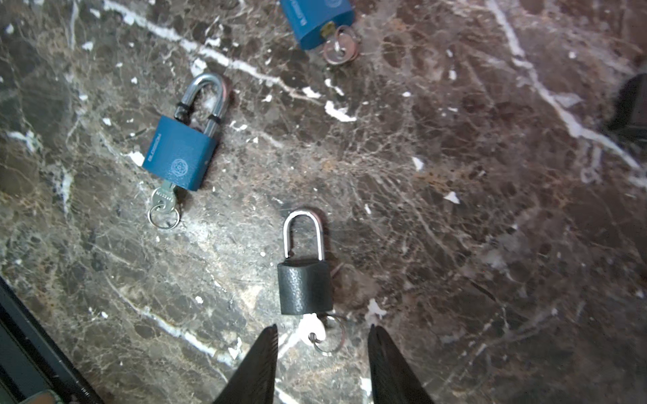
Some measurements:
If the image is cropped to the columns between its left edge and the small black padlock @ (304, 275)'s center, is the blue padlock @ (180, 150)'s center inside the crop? yes
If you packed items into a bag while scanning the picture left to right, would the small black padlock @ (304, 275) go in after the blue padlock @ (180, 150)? yes
